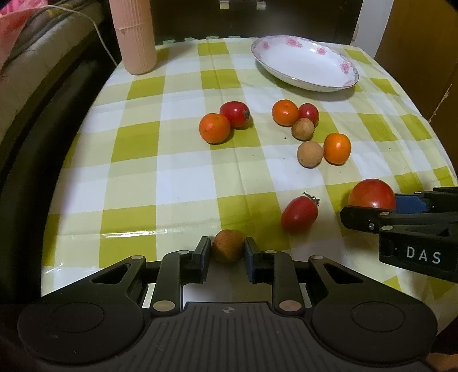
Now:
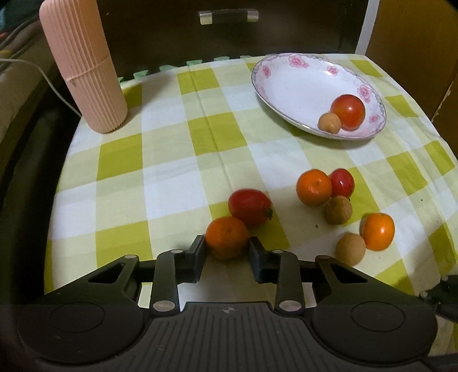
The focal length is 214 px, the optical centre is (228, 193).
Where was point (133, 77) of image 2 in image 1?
[162, 43]
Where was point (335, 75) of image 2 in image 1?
[323, 54]
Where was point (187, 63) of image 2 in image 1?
[206, 38]
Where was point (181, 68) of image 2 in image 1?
[202, 40]
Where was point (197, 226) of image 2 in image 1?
[195, 125]
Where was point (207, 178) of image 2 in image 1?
[208, 101]
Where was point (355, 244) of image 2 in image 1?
[312, 146]
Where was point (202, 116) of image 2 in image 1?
[212, 69]
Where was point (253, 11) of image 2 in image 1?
[261, 2]
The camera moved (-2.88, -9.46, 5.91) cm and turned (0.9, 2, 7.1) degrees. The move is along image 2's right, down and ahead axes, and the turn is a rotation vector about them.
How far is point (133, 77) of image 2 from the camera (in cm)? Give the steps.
Match in image 1: (162, 43)
Lens distortion: too large to triangulate
Depth ≈ 29.1 cm
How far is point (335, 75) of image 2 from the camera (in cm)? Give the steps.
Match in image 1: (323, 54)
Lens distortion: too large to triangulate
Depth ≈ 25.8 cm
